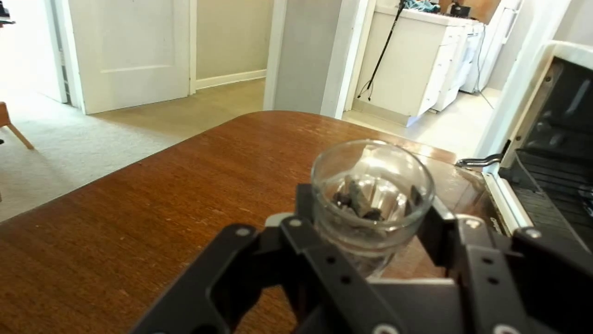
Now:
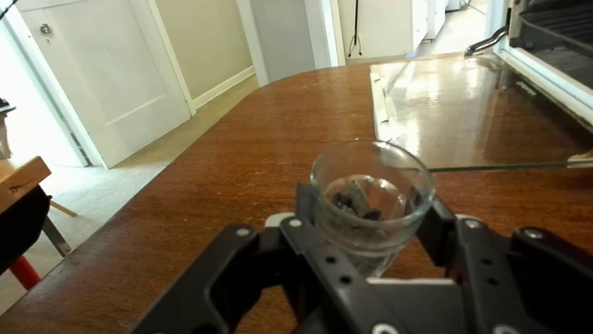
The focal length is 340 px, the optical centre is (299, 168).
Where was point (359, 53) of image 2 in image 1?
[368, 98]
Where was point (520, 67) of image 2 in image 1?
[499, 198]
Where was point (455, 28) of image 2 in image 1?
[462, 109]
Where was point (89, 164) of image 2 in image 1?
[68, 102]
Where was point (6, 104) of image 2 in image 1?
[7, 15]
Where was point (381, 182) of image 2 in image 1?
moved
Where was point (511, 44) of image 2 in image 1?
[499, 173]
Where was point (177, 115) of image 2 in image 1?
[175, 89]
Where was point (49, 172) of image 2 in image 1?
[8, 122]
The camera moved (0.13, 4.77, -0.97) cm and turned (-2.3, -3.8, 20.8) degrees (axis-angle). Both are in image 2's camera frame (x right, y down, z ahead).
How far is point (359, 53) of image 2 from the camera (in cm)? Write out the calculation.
In image 1: (368, 98)
Lens distortion: small
Corrected for the turn = (368, 98) rotated by (2.3, 3.8, -20.8) degrees = (359, 58)
Disparity in y = 58 - 53 = 5 px, too small to triangulate
Estimated depth ~ 312.7 cm
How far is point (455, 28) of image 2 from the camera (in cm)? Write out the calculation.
In image 1: (462, 109)
Lens distortion: small
Corrected for the turn = (462, 109) rotated by (2.3, 3.8, -20.8) degrees = (456, 32)
Disparity in y = 32 - 28 = 4 px, too small to triangulate
Estimated depth ~ 373.7 cm
